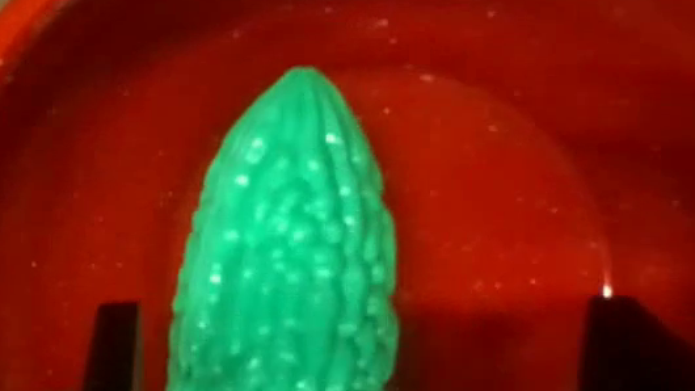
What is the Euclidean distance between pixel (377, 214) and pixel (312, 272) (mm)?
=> 17 mm
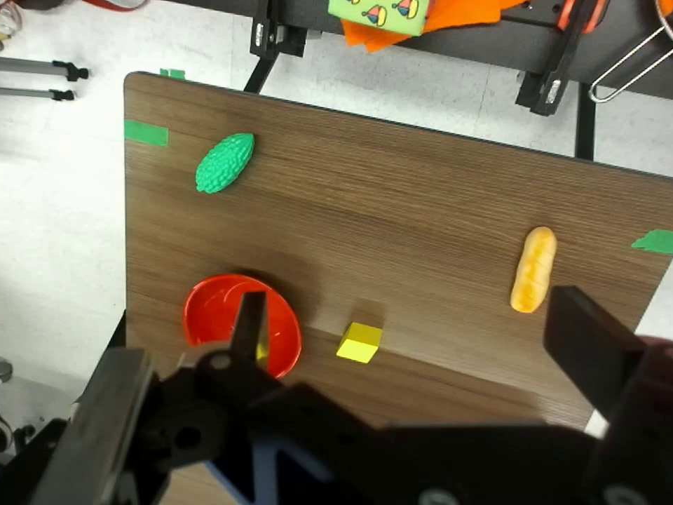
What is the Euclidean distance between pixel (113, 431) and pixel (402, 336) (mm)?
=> 582 mm
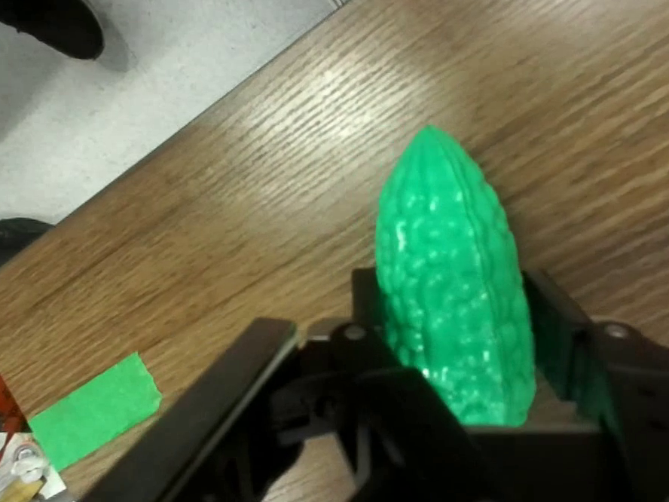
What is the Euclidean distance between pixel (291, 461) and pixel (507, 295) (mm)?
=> 68 mm
